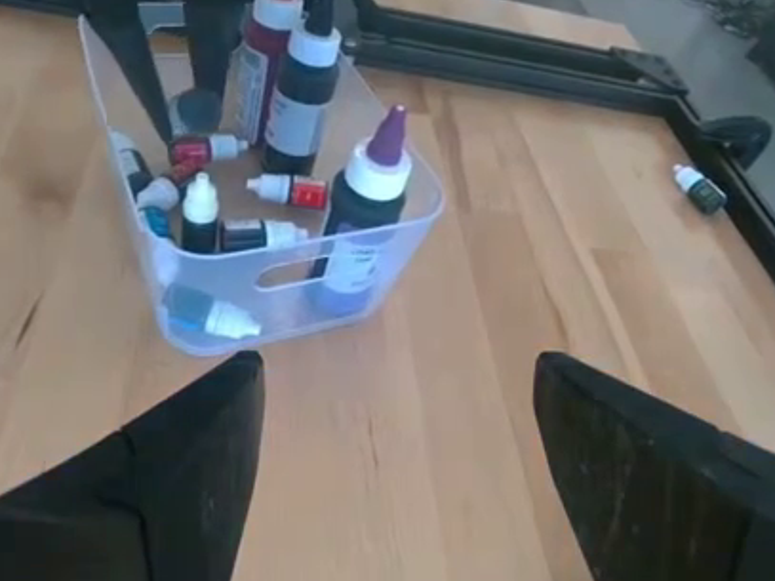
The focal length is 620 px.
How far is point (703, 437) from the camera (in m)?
0.072
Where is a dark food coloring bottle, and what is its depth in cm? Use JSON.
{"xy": [305, 84], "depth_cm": 33.1}
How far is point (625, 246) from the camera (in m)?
0.433
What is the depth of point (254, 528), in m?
0.253
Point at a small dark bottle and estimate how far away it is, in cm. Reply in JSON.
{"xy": [200, 208], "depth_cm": 31.4}
